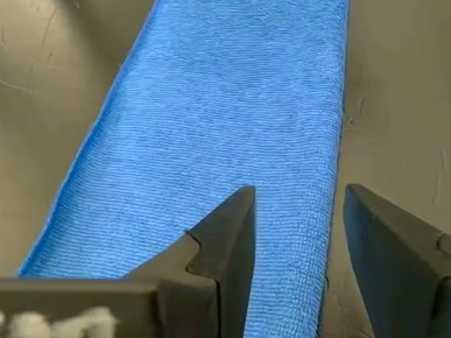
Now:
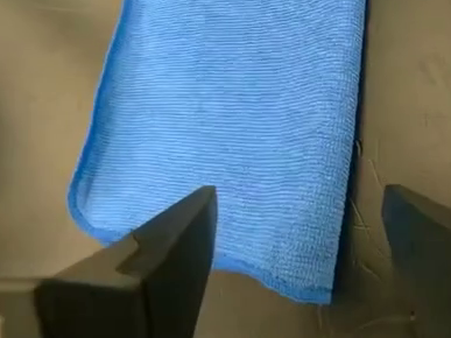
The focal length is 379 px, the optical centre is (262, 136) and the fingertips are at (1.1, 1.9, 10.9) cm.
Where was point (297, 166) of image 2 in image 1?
[274, 297]
